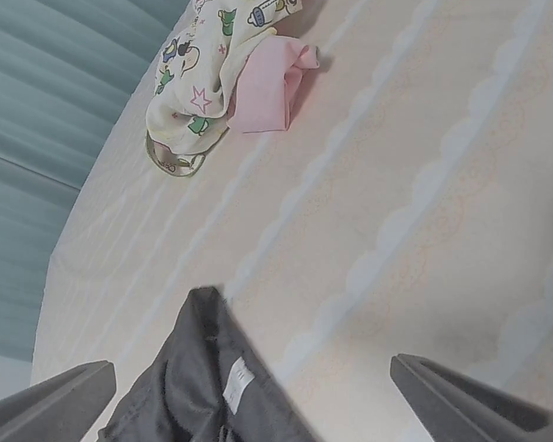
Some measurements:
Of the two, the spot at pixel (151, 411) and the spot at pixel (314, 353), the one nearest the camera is the spot at pixel (314, 353).
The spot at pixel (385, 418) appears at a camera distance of 120 millimeters.
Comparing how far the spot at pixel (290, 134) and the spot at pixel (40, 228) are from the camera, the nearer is the spot at pixel (290, 134).
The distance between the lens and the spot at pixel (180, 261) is 296 millimeters.
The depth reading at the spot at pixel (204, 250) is 270 millimeters.
